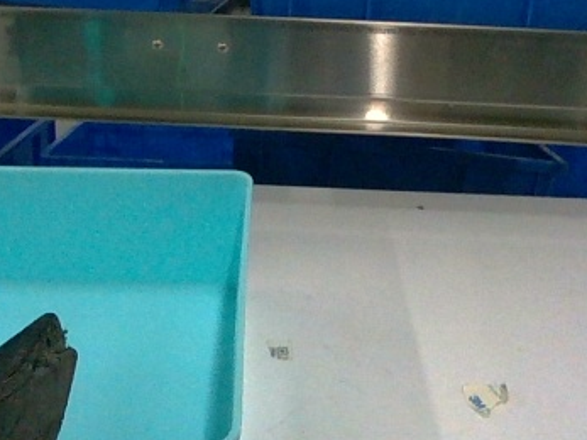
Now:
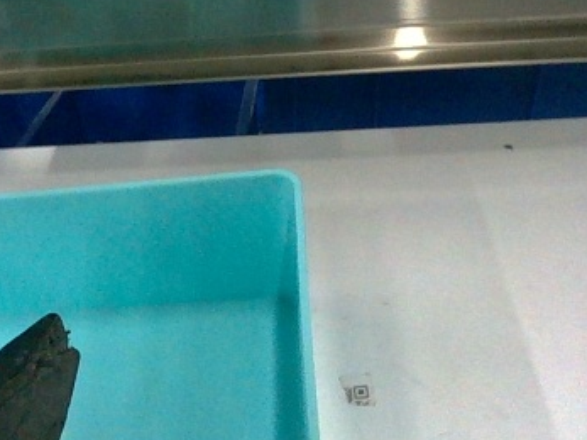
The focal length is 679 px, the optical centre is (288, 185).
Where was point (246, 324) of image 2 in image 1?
[197, 301]
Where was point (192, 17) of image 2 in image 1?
[183, 75]
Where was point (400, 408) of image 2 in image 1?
[311, 363]
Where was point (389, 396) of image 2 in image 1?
[304, 355]
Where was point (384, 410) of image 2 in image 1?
[299, 363]
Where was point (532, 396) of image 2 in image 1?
[413, 363]
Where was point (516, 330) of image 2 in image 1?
[408, 322]
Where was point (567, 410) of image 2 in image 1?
[439, 374]
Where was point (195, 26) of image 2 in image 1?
[184, 82]
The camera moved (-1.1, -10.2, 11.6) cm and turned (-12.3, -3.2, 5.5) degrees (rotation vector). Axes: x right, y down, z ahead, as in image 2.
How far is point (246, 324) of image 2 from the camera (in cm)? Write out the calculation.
Match in image 1: (197, 301)
Lens distortion: small
Corrected for the turn = (197, 301) rotated by (12.3, 3.2, -5.5) degrees = (241, 160)
Shift in y = 160 - 324 = -164 px
Pixels from centre = 160 - 185 = -25 px
Depth = (focal length * move down - pixels from centre * move ahead) / shift = (679 * (-10.2) - (-25) * 11.6) / (-164) = (-6925.8 - (-290)) / (-164) = -6635.8 / (-164) = 40.5 cm
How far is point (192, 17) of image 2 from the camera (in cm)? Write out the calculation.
Match in image 1: (183, 75)
Lens distortion: small
Corrected for the turn = (183, 75) rotated by (12.3, 3.2, -5.5) degrees = (199, -71)
Shift in y = -71 - 17 = -88 px
Pixels from centre = -71 - 185 = -256 px
Depth = (focal length * move down - pixels from centre * move ahead) / shift = (679 * (-10.2) - (-256) * 11.6) / (-88) = (-6925.8 - (-2969.6)) / (-88) = -3956.2 / (-88) = 45.0 cm
